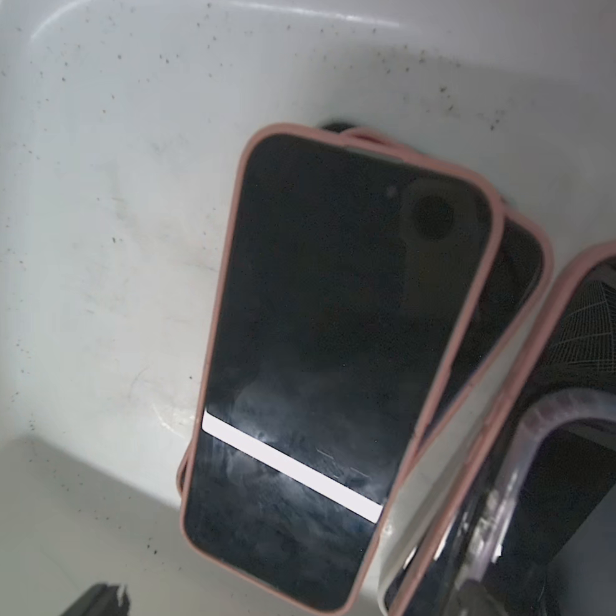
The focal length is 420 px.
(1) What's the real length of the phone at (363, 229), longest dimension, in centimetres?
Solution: 14 cm
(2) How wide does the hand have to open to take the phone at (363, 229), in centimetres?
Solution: 7 cm
